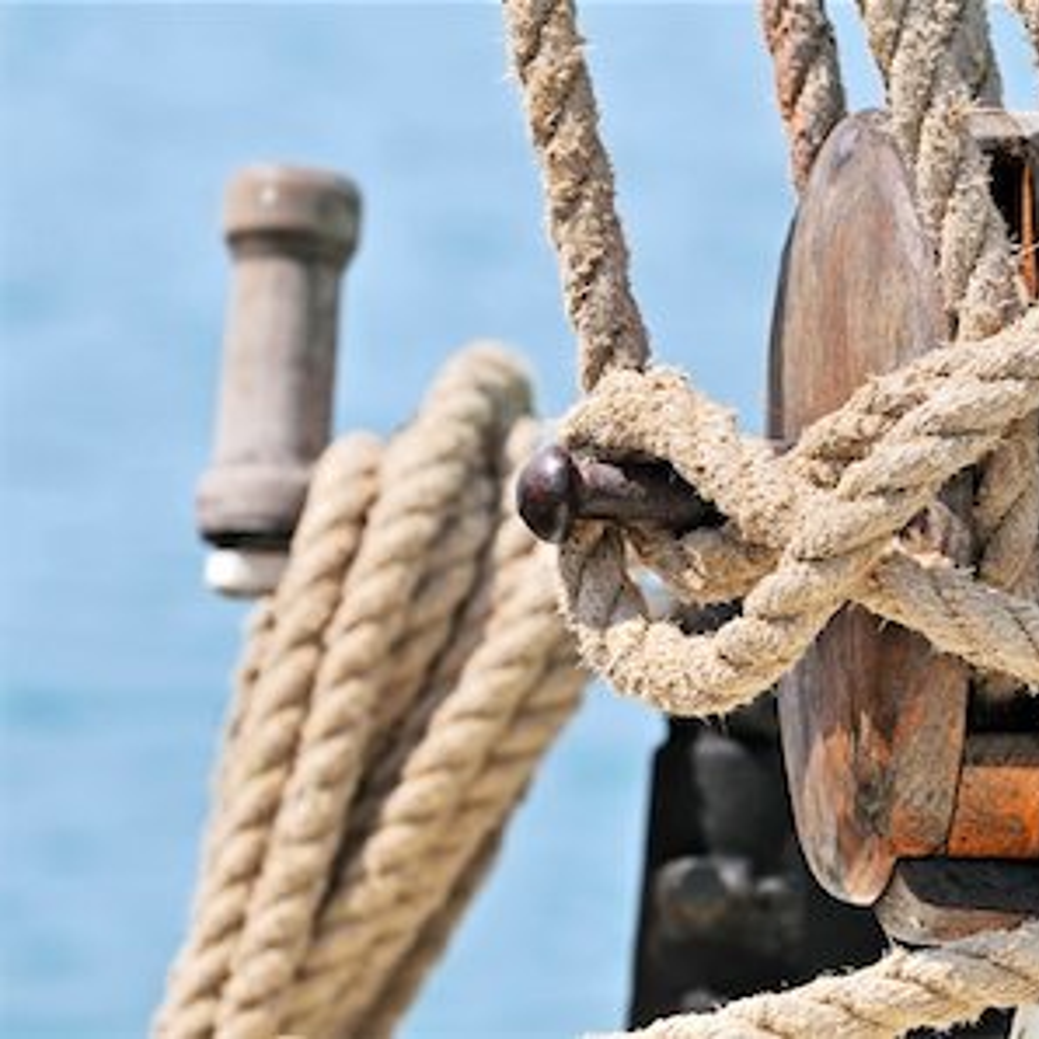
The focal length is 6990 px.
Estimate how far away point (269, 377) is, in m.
2.007
